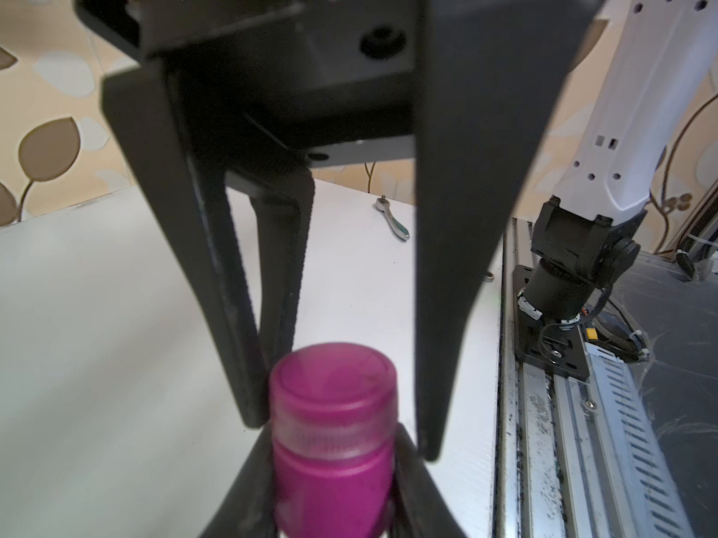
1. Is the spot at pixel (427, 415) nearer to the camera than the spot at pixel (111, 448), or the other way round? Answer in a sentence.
Measured from the camera, the closer of the spot at pixel (111, 448) and the spot at pixel (427, 415) is the spot at pixel (427, 415).
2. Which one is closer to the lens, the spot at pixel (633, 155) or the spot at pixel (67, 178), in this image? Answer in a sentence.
In this photo, of the spot at pixel (633, 155) and the spot at pixel (67, 178), the one closer to the camera is the spot at pixel (633, 155).
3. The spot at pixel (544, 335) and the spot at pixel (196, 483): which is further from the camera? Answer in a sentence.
As for the spot at pixel (544, 335) and the spot at pixel (196, 483), the farther away is the spot at pixel (544, 335).
